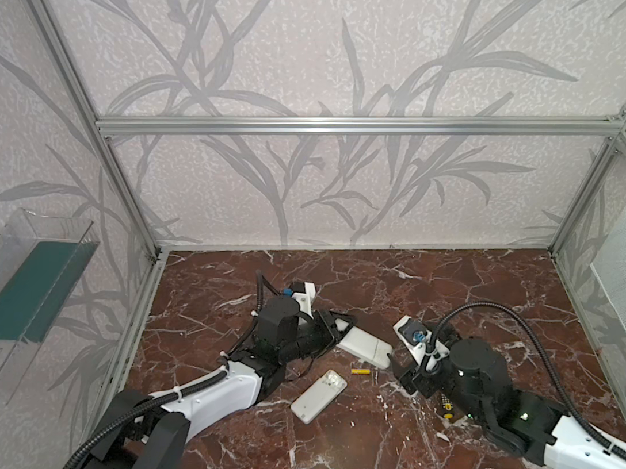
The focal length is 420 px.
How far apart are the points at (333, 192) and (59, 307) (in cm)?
70.0
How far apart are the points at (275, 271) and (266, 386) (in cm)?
56.9
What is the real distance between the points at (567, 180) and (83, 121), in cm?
119.2
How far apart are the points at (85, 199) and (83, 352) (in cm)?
35.0
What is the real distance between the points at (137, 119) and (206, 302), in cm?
46.7
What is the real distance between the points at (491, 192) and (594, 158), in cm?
25.2
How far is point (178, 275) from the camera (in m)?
1.193
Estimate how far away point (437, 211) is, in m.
1.208
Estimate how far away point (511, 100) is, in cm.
96.1
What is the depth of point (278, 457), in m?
0.868
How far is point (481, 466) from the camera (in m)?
0.854
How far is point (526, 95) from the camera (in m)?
0.947
